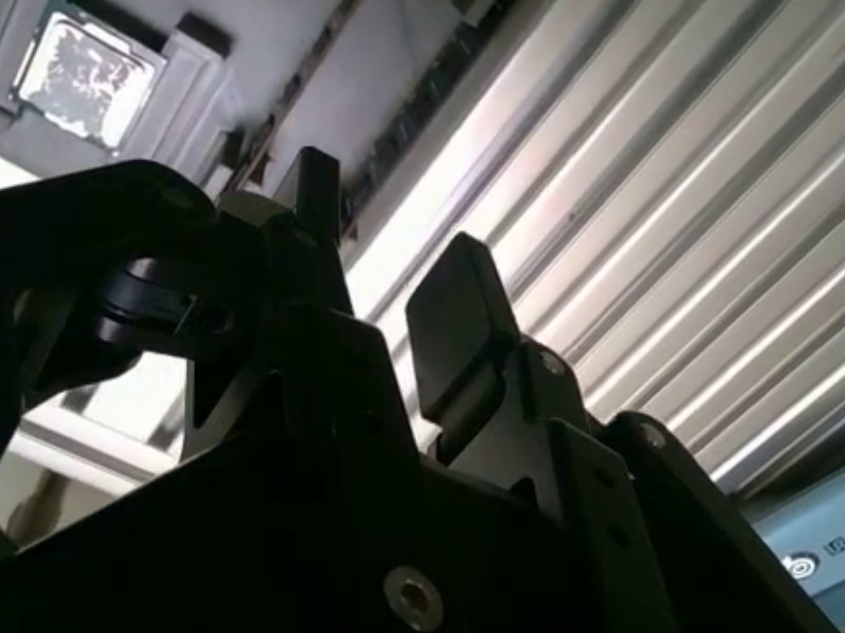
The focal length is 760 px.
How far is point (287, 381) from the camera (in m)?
0.087
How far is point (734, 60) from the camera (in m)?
0.248
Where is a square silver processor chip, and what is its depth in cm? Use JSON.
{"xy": [85, 75], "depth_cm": 22.7}
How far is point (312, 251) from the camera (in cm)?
11.1
